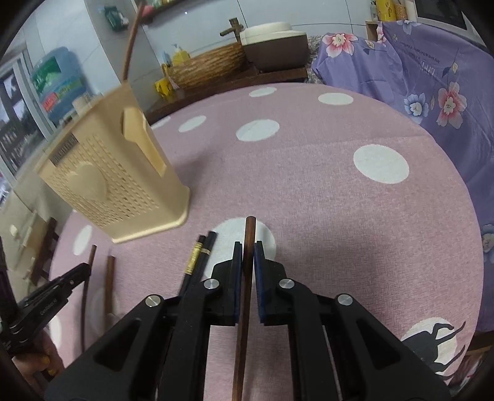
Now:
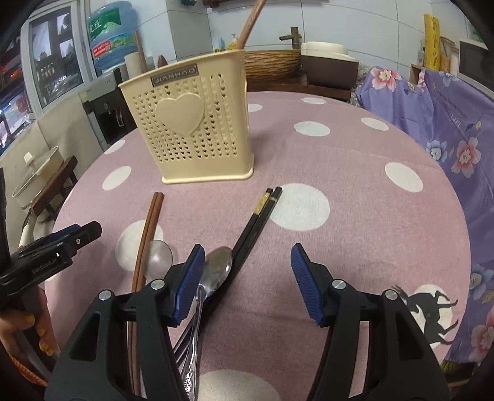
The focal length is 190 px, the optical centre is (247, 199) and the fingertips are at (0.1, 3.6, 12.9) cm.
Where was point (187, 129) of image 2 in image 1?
[100, 195]
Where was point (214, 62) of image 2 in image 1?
[85, 125]
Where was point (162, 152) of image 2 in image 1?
[96, 218]
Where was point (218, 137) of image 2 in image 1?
[131, 194]
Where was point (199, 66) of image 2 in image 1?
[76, 134]
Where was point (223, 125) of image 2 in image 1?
[128, 182]
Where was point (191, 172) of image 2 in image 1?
[130, 230]
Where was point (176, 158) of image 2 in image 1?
[111, 221]
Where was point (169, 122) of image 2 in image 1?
[84, 194]
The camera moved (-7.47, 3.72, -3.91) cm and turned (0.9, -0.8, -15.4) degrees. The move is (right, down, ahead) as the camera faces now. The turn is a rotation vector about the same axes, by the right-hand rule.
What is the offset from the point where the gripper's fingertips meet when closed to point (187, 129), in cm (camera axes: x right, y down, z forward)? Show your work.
In image 1: (100, 195)
Lens distortion: too large to triangulate
Estimated depth ~ 19.3 cm
Right of the camera ~ -6.7 cm
Down from the camera ~ -7.8 cm
Offset = (right, down, depth) - fingertips = (-6.7, -7.8, 19.3) - (0.1, 3.6, 12.9) = (-6.8, -11.4, 6.4) cm
Between the fingers? no
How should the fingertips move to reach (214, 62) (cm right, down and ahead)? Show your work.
In image 1: (85, 125)
Lens distortion: too large to triangulate
Estimated depth ~ 13.8 cm
Right of the camera ~ -3.0 cm
Down from the camera ~ -12.4 cm
Offset = (right, down, depth) - fingertips = (-3.0, -12.4, 13.8) - (0.1, 3.6, 12.9) = (-3.1, -16.0, 0.9) cm
Between the fingers? no
